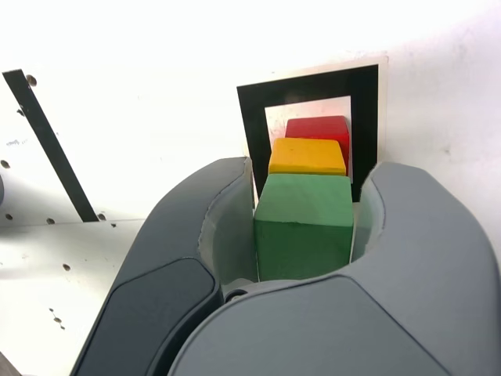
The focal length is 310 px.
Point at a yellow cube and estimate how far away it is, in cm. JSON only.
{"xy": [307, 157], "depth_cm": 16.4}
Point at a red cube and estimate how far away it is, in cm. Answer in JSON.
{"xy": [317, 127], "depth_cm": 20.5}
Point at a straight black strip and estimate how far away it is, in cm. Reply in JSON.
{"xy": [47, 141], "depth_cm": 27.4}
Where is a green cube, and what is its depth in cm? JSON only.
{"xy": [304, 223], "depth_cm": 11.8}
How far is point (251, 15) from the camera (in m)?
0.199
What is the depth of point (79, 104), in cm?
25.1
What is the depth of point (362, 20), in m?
0.190
